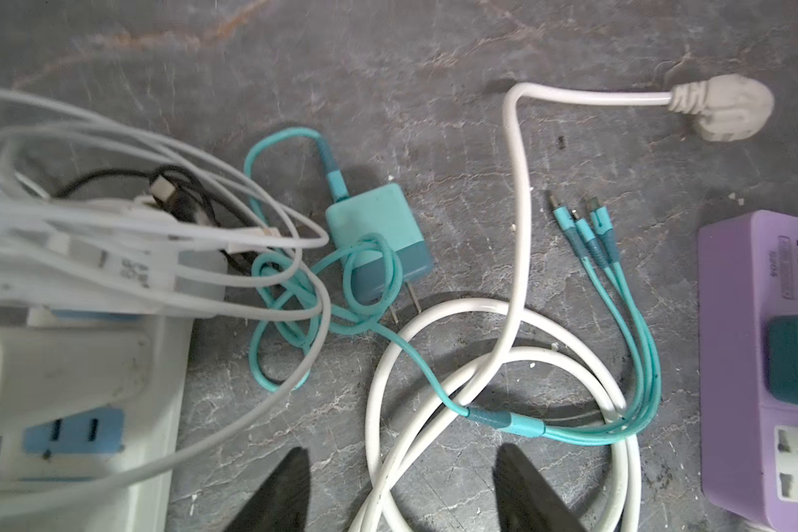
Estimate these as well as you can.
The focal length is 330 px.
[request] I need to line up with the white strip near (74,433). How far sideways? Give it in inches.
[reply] 5.0 inches left.
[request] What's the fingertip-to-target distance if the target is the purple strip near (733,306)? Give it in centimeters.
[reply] 22.1 centimeters.
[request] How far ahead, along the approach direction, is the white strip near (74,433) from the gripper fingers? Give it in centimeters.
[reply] 2.9 centimeters.
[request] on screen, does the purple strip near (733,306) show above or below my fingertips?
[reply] Above.
